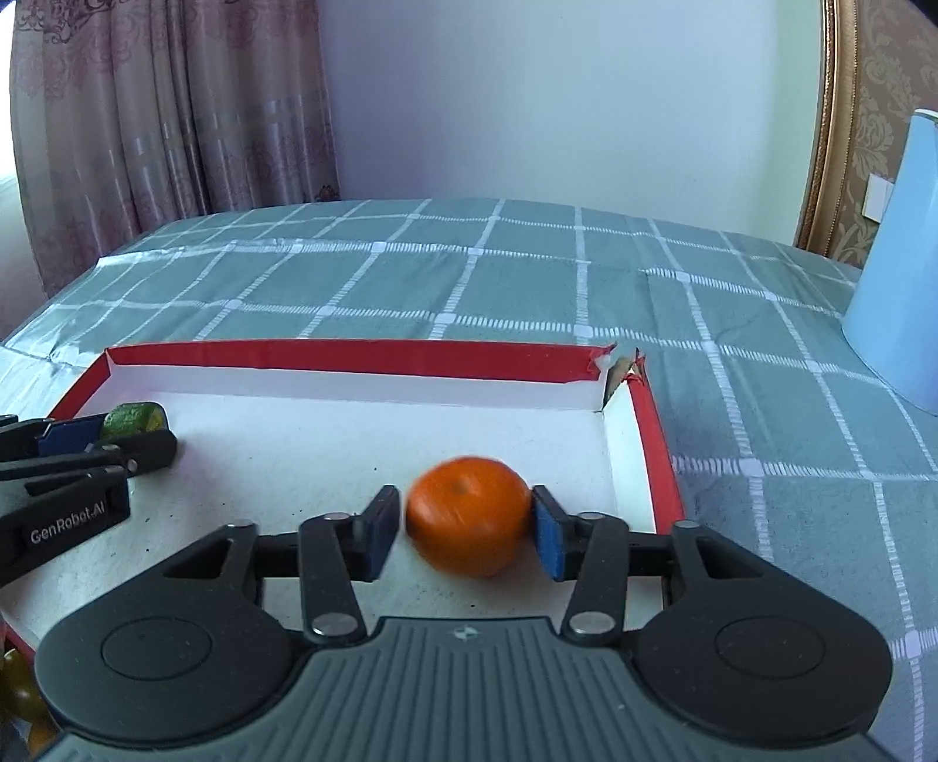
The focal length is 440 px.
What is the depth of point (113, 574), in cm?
14.3
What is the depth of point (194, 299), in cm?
34.6
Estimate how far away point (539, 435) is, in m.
0.21
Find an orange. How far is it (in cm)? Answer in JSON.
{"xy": [467, 514], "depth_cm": 12.2}
